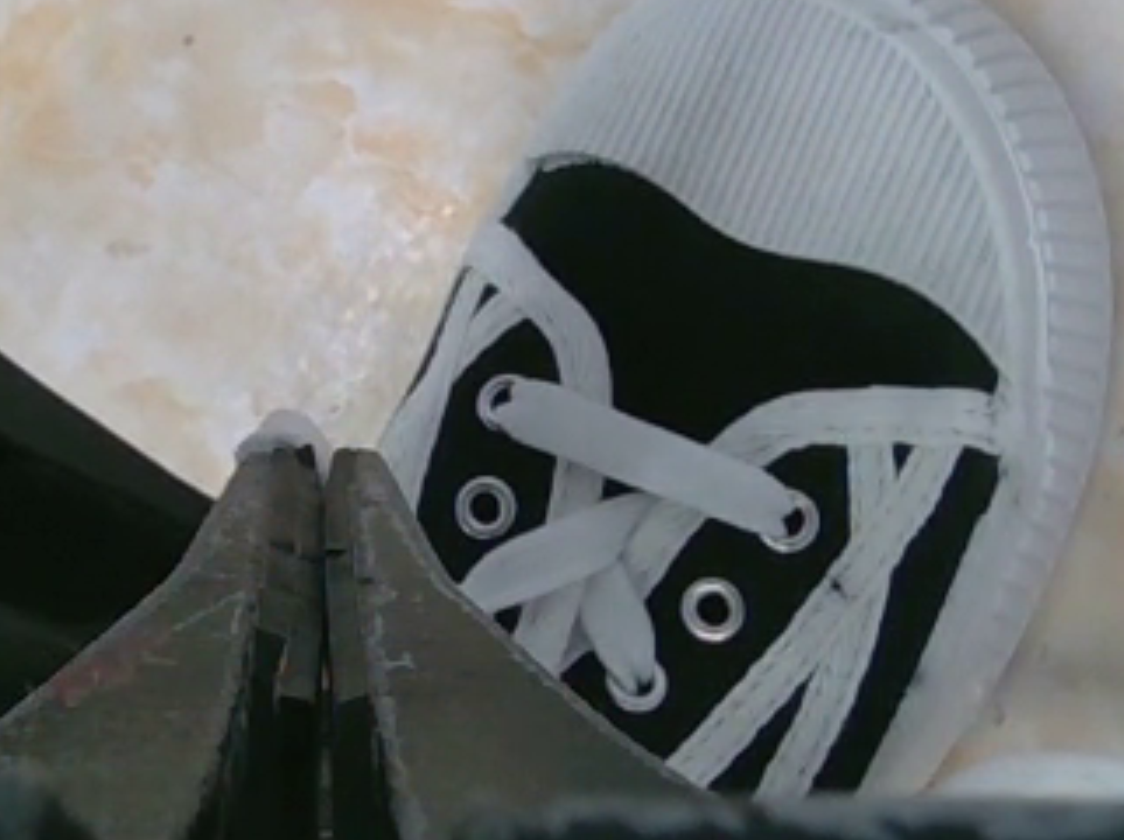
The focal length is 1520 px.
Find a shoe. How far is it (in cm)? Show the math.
Pixel: (747, 425)
Opposite edges: (501, 201), (1068, 520)
Apparent span = √((1068 − 501)² + (520 − 201)²) = 651 px
True span ≈ 9.3 cm
Distance = focal length × true span ÷ apparent span = 1520 × 9.3 ÷ 651 = 21.7 cm
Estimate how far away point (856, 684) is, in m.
0.200
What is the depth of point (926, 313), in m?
0.206
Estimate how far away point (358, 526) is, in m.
0.118
